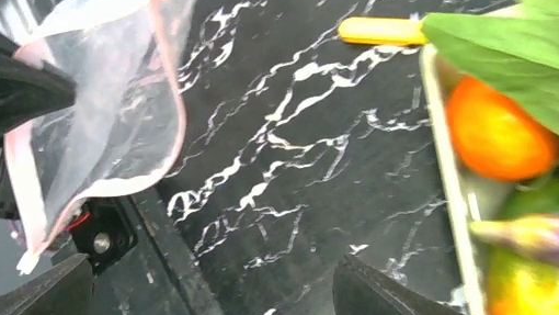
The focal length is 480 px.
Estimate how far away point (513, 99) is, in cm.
24.3
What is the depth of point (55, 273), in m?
0.122
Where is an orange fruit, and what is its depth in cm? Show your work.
Location: (505, 146)
Opposite edges: (448, 100), (541, 174)
Apparent span = sqrt((541 - 448)^2 + (174 - 100)^2) = 119 px
True span: about 6.7 cm
Distance = focal length * true span / apparent span = 480 * 6.7 / 119 = 27.0 cm
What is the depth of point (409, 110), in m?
0.373
